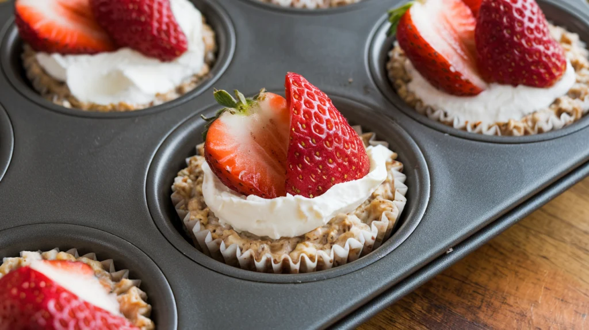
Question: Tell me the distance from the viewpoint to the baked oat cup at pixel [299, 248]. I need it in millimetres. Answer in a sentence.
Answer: From where the picture was taken, the baked oat cup at pixel [299, 248] is about 217 mm away.

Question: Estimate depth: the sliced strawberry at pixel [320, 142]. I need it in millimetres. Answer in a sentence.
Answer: The sliced strawberry at pixel [320, 142] lies at roughly 210 mm from the camera.

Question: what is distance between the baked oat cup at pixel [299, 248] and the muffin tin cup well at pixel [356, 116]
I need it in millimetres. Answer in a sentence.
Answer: In the real scene, the baked oat cup at pixel [299, 248] and the muffin tin cup well at pixel [356, 116] are separated by 51 mm, point to point.

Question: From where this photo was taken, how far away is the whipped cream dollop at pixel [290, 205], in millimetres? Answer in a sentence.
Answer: Measured from the camera, the whipped cream dollop at pixel [290, 205] is 215 mm away.

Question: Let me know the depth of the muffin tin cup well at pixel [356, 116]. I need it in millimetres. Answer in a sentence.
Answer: In this image, the depth of the muffin tin cup well at pixel [356, 116] is roughly 252 mm.

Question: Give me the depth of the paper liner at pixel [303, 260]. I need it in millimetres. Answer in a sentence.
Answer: The depth of the paper liner at pixel [303, 260] is 216 mm.

